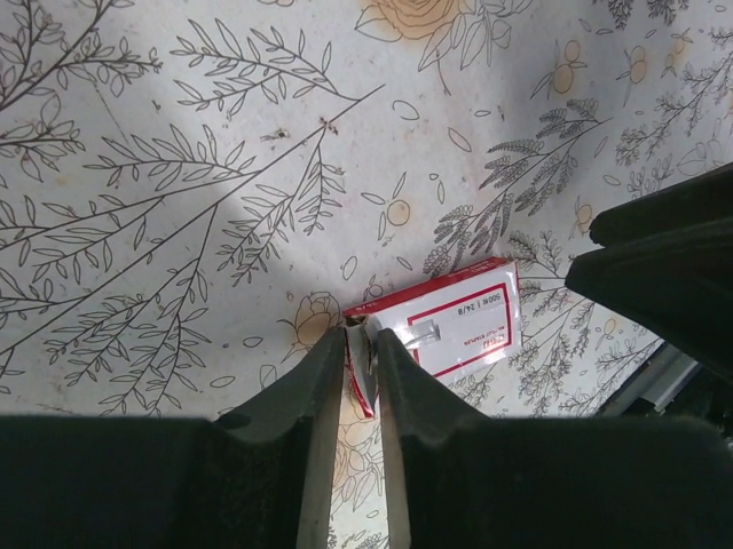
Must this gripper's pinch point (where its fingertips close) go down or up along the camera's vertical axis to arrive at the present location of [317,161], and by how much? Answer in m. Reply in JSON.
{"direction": "up", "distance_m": 0.055}

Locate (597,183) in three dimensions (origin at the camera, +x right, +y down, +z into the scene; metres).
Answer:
(0.103, -0.044, 0.200)

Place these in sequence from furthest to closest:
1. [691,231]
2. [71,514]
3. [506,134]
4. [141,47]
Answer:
[506,134] → [691,231] → [141,47] → [71,514]

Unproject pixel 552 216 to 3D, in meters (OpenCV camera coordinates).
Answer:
(0.079, -0.028, 0.192)

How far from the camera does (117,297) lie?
11.9 centimetres

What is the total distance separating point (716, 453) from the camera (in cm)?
3.4

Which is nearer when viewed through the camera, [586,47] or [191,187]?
[191,187]

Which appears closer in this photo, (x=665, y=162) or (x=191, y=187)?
(x=191, y=187)

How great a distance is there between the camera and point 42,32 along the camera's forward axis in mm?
99

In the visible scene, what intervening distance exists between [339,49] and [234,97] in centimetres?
3.5

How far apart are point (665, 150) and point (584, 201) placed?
6.2 centimetres

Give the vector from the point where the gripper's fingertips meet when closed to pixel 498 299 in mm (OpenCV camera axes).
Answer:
(54, -11, 22)

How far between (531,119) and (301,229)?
0.102 meters

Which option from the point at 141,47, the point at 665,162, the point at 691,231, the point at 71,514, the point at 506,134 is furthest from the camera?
the point at 665,162

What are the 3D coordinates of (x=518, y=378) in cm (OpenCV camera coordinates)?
(7.0, 4.6, 20.8)

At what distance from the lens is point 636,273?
5.54 inches

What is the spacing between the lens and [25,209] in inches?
4.14

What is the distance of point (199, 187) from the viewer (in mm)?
122

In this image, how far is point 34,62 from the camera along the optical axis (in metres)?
0.099

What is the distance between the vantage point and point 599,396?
24.6 centimetres

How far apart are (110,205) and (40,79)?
0.031 metres

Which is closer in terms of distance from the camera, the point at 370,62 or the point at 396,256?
the point at 370,62

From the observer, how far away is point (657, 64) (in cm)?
19.9

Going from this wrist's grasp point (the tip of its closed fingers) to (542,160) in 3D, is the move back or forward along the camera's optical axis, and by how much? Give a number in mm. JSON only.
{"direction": "forward", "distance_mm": 31}

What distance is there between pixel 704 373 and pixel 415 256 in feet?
0.812

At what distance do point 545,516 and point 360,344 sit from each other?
0.390ft

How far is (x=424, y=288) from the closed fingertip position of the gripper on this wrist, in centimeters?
3.0
